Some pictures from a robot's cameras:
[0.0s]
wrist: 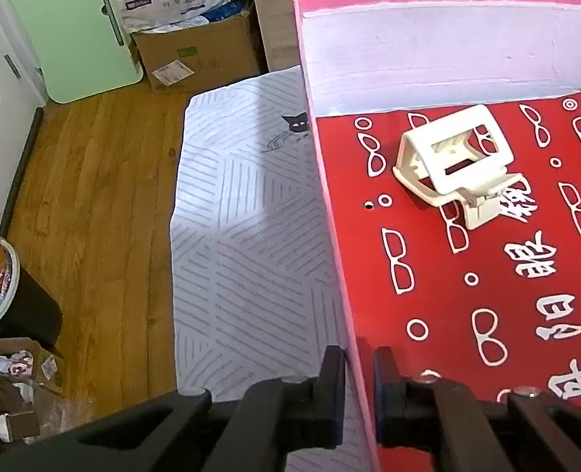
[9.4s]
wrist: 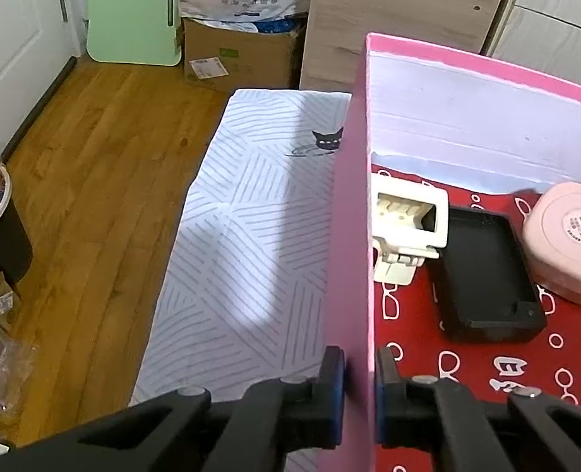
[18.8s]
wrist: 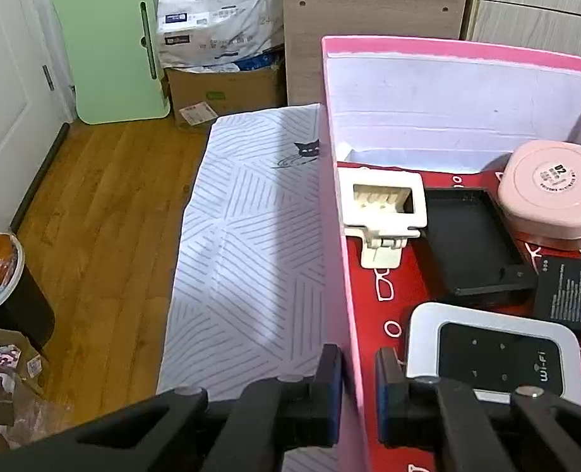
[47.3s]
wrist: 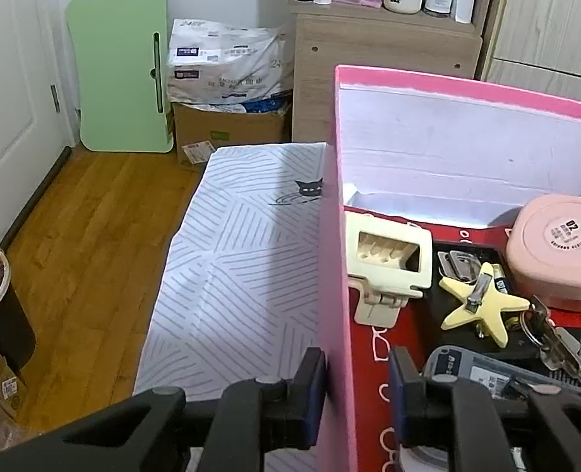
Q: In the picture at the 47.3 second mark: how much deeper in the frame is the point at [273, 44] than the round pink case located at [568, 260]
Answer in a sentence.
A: The point at [273, 44] is farther from the camera than the round pink case located at [568, 260] by 100.6 cm.
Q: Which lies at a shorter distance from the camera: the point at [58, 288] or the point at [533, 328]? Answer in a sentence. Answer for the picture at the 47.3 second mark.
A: Of the point at [533, 328] and the point at [58, 288], the one nearer the lens is the point at [533, 328].
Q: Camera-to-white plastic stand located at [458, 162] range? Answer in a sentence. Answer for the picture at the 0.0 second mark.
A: The range from the camera to the white plastic stand located at [458, 162] is 22.7 cm.
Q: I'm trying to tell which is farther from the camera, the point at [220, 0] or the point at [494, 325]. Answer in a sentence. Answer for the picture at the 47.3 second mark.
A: Depth comparison of the point at [220, 0] and the point at [494, 325]: the farther is the point at [220, 0].
